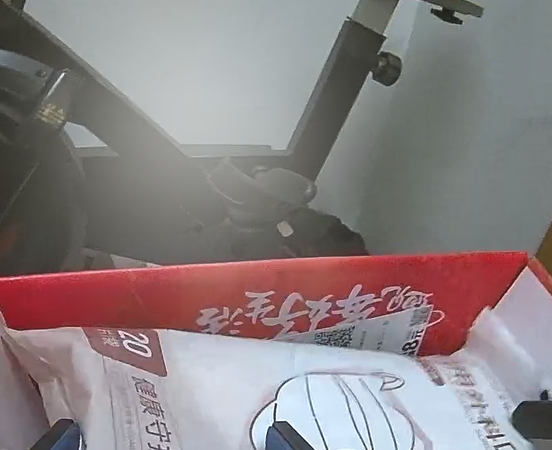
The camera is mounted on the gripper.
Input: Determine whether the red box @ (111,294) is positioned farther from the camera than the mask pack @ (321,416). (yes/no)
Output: Yes
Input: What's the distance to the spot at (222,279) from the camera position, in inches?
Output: 8.7
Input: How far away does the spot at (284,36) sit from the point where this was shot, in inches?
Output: 38.2
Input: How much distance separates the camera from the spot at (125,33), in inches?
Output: 34.8
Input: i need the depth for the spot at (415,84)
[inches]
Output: 40.6
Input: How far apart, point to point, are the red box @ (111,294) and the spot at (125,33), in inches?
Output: 31.7
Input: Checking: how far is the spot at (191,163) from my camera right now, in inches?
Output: 30.2
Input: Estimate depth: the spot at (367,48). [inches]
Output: 28.8
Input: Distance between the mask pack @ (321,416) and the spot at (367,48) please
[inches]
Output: 25.9
